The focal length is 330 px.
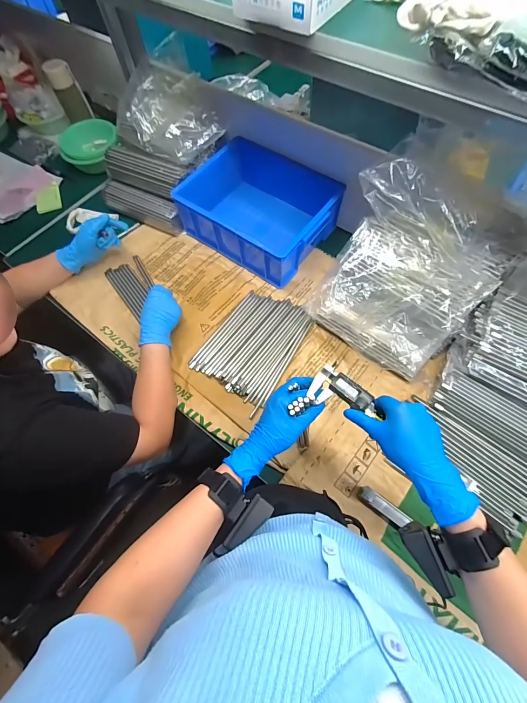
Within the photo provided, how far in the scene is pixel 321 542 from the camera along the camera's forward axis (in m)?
0.37

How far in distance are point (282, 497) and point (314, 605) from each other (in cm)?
33.5

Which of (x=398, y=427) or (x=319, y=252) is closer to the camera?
(x=398, y=427)

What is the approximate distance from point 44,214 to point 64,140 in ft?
0.76

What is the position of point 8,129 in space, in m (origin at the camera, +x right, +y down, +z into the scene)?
(-0.847, -0.736, 1.090)

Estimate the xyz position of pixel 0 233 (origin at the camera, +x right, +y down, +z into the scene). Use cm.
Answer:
(-75.1, -33.7, 93.7)

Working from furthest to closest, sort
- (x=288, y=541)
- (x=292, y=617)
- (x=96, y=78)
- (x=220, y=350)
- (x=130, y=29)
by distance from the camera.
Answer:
(x=96, y=78) > (x=130, y=29) > (x=220, y=350) > (x=288, y=541) > (x=292, y=617)

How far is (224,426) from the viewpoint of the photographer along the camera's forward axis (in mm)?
661

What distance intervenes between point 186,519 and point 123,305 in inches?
23.01

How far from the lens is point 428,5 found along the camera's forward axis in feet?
1.17

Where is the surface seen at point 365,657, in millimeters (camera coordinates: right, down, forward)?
(55, 166, 178)

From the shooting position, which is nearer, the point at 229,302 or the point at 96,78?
the point at 229,302

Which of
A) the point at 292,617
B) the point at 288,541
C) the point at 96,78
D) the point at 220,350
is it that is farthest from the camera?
the point at 96,78

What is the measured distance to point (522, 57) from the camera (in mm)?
331

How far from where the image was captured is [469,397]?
61.6cm

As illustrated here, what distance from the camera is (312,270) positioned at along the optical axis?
81.0 cm

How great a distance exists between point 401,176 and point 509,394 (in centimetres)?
42.7

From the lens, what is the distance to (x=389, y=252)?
24.24 inches

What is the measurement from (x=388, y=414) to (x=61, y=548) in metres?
0.75

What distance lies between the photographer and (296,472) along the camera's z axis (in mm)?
598

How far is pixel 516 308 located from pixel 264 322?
18.92 inches

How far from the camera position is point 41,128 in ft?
3.62

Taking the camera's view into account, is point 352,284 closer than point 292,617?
No
